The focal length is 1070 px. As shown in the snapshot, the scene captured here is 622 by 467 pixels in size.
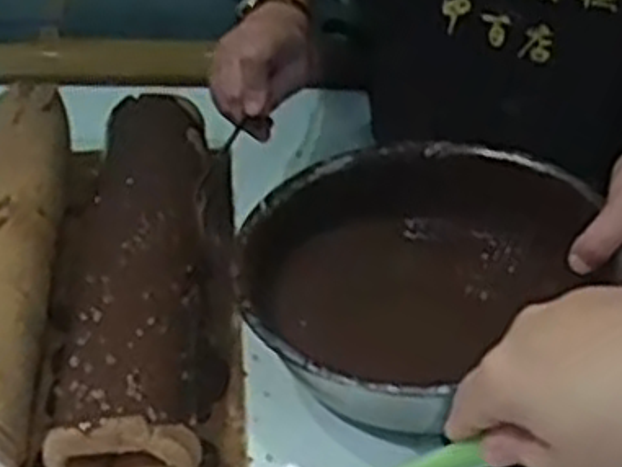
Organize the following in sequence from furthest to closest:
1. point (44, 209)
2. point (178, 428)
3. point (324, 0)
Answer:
point (324, 0), point (44, 209), point (178, 428)

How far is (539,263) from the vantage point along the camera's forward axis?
76.4cm

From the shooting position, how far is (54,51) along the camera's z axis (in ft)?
3.489

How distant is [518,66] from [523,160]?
7.2 cm

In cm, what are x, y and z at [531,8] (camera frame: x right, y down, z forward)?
(15.2, -15.5, 73.8)

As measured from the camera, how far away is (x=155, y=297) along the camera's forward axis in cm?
66.6

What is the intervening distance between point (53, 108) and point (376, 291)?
29.8cm

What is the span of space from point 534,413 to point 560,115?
43.2 centimetres

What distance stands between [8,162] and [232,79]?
0.591 feet

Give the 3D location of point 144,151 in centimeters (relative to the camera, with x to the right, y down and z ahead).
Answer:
(-12.6, -6.2, 80.7)

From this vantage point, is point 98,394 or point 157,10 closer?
point 98,394

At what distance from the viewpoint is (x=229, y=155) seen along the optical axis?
90.7cm

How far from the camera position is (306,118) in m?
0.978

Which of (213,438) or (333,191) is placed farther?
(333,191)

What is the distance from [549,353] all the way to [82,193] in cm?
52.7

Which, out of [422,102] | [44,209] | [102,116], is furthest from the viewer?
[102,116]

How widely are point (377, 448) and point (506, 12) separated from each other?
31.6cm

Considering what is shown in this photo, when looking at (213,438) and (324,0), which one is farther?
(324,0)

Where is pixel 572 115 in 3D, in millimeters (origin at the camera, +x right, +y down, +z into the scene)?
(186, -84, 764)

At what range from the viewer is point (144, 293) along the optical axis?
0.667 meters

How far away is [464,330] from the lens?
81.1cm

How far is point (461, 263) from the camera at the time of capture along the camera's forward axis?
2.579 feet

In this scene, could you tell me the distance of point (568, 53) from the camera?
74.0cm
